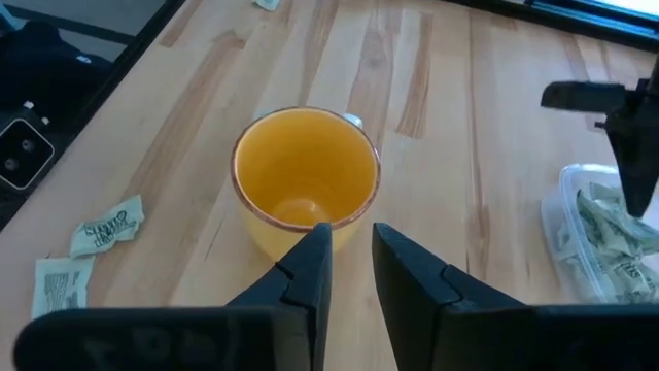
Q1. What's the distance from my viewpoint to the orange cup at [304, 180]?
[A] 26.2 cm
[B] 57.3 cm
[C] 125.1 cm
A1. [A] 26.2 cm

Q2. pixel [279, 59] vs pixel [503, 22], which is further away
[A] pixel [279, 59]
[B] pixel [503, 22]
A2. [B] pixel [503, 22]

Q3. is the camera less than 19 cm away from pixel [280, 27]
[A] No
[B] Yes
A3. [A] No

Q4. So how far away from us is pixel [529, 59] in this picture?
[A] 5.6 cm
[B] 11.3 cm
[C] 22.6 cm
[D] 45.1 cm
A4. [D] 45.1 cm

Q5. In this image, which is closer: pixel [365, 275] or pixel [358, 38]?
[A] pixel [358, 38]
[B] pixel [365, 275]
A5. [B] pixel [365, 275]

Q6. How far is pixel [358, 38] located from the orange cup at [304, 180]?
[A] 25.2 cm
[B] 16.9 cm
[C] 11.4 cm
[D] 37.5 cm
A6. [A] 25.2 cm

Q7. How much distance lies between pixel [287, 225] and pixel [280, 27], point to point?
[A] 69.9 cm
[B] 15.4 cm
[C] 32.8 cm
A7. [C] 32.8 cm

